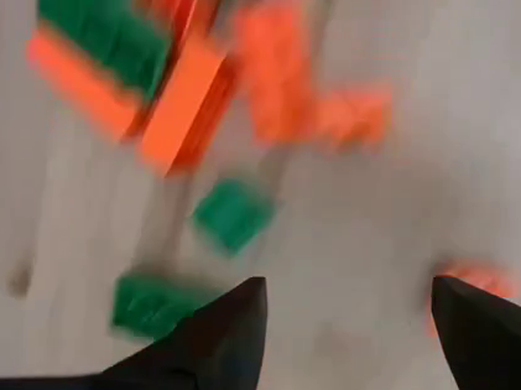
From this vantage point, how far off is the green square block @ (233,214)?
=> Estimated at 0.207m.
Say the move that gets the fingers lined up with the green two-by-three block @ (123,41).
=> Shift it 0.097m left and 0.070m up.
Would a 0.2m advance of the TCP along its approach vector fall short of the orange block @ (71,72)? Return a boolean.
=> false
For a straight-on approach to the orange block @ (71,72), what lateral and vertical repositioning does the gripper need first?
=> Correction is 0.129m left and 0.057m up.
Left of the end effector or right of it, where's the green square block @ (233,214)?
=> Left!
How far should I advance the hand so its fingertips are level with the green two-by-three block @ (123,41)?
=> Still 0.102m.
